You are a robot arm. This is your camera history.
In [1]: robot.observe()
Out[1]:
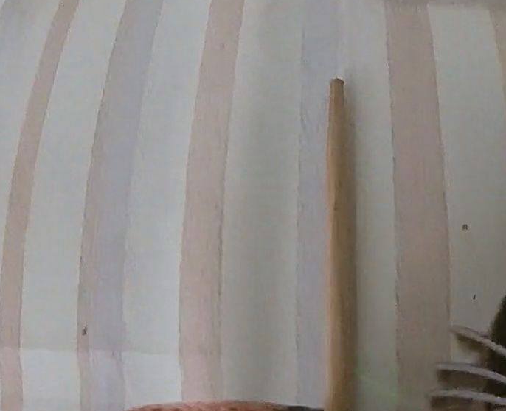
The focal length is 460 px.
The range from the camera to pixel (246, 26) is 157 mm.
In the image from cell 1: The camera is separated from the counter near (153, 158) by 149 mm.
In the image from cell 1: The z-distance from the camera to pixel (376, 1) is 150 mm.
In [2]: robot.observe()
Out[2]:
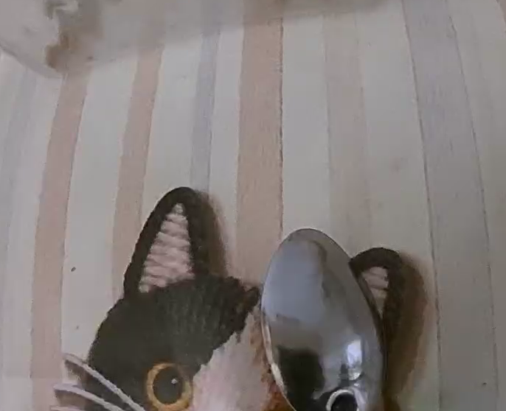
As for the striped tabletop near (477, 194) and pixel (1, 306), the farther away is pixel (1, 306).
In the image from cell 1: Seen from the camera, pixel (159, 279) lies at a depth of 136 mm.
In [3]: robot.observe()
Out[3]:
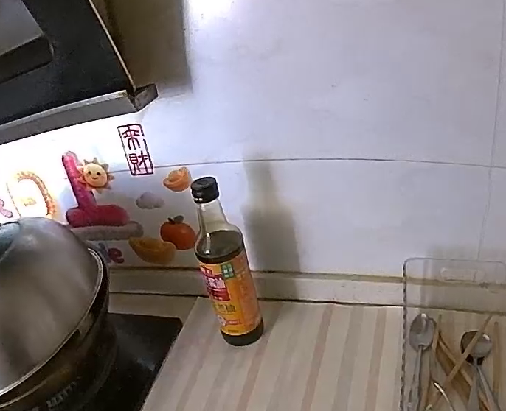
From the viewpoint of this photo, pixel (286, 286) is 668 mm away.
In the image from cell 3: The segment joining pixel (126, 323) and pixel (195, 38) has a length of 441 mm.
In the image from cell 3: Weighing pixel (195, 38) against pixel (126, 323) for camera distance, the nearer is pixel (195, 38).
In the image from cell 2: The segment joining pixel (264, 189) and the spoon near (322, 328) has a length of 49 mm.
